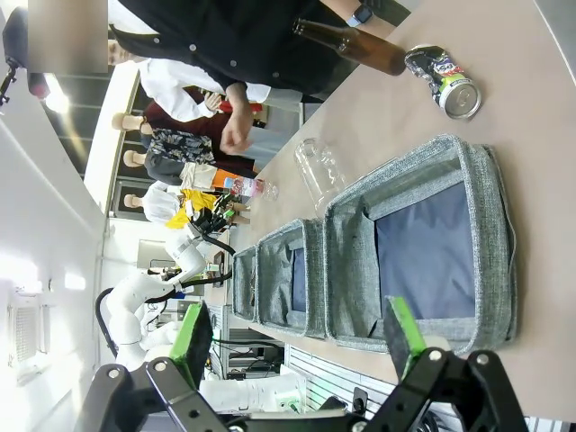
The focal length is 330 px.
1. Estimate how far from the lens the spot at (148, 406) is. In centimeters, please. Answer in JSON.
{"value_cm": 9.1}
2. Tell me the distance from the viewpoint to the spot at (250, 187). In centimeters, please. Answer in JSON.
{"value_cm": 116.9}
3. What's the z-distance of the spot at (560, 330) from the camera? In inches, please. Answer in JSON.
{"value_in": 8.7}
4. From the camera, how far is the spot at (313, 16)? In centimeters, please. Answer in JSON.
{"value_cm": 63.9}
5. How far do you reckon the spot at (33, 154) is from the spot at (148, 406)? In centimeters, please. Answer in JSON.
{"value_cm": 330.5}
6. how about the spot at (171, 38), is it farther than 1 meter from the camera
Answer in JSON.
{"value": false}
